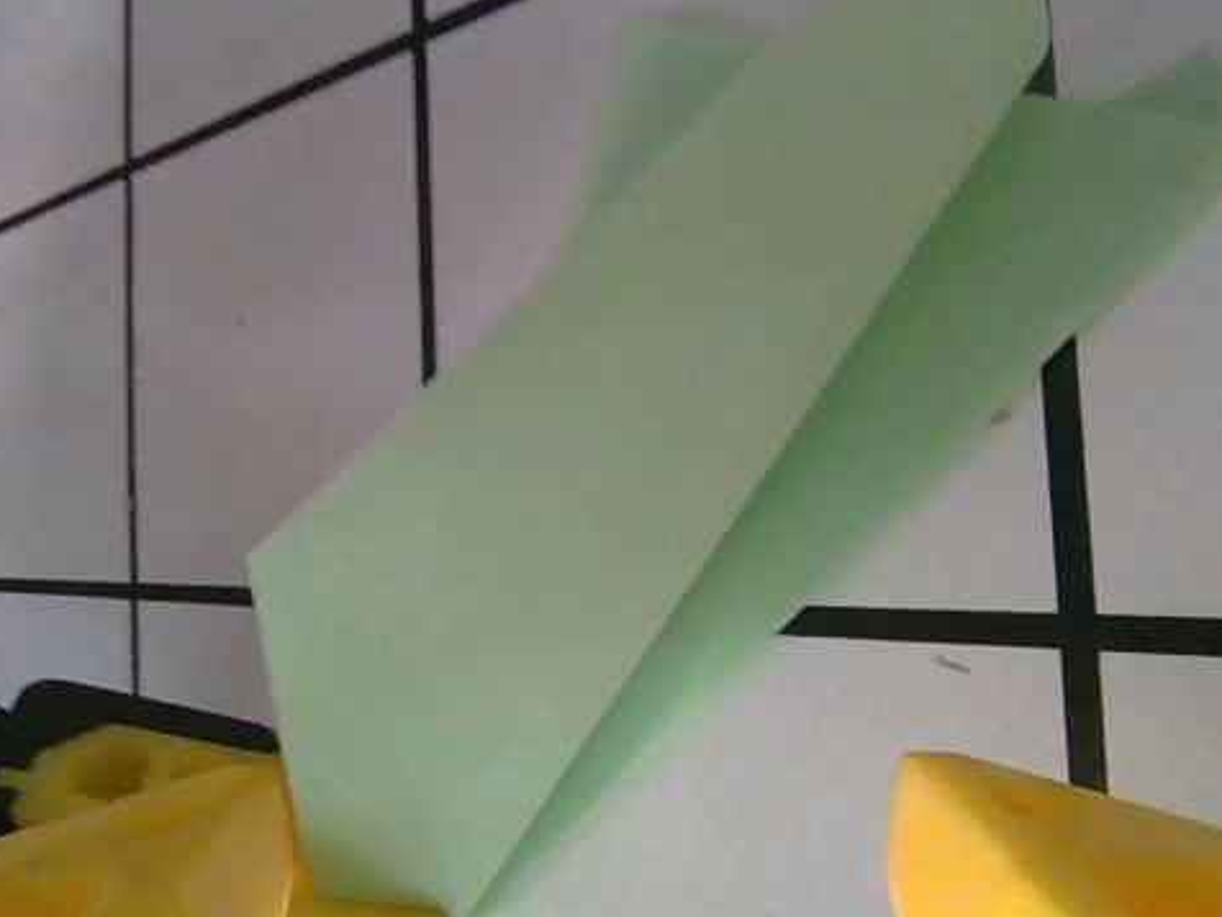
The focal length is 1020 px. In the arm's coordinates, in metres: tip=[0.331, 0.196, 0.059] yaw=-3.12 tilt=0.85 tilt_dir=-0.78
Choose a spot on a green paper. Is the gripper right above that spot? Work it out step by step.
Green paper: at (1082, 191)
Where the gripper would land: (813, 734)
Gap right in the picture ~ 0.036 m
Gap up in the picture ~ 0.063 m
Picture right, in the arm's axes = (cos(yaw), sin(yaw)) = (cos(-3.12), sin(-3.12)) = (-1.000, -0.022)
Picture up, in the arm's axes = (-sin(yaw), cos(yaw)) = (0.022, -1.000)
Move = gap right * picture right + gap up * picture up = 0.036 * (-1.000, -0.022) + 0.063 * (0.022, -1.000) = (-0.035, -0.064) m
Target = tip + move = (0.331, 0.196) + (-0.035, -0.064) = (0.296, 0.132) m
Distance to move = sqrt((-0.035)**2 + (-0.064)**2) = 0.073 m
Lined up (within 0.02 m)? 0.073 >= 0.02, so no
